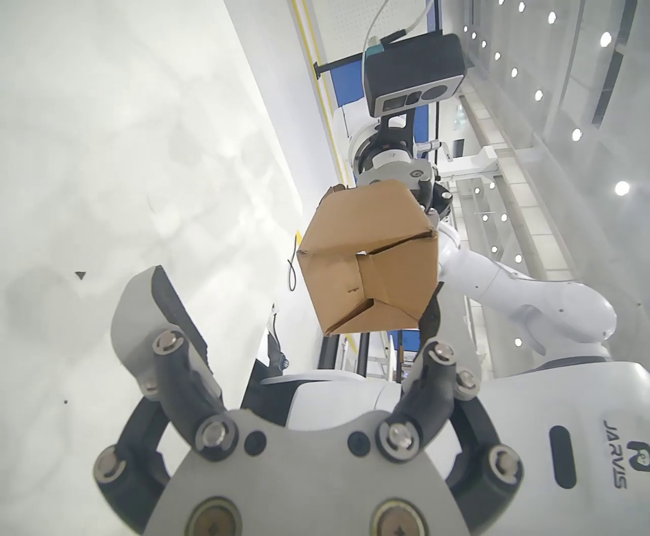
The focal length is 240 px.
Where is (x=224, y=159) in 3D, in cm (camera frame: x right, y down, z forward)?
(-13.1, -17.2, 36.4)

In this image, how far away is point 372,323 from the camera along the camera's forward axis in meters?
0.18

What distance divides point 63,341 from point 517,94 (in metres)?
7.21

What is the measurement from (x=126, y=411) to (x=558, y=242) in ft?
20.10

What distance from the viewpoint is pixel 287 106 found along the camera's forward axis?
6.205 ft

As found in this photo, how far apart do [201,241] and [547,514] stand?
53.9cm

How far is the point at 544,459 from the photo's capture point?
26.7 cm

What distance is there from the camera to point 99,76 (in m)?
0.20

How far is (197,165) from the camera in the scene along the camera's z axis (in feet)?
1.04

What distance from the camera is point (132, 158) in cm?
23.7

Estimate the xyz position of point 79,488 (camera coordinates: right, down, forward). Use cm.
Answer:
(-19.4, 18.1, 17.7)

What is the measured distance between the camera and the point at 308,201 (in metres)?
2.26

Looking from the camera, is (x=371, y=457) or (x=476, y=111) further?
(x=476, y=111)

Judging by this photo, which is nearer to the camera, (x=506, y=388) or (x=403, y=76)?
(x=403, y=76)

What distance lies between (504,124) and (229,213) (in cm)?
709.4

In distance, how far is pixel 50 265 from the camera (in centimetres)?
17.5
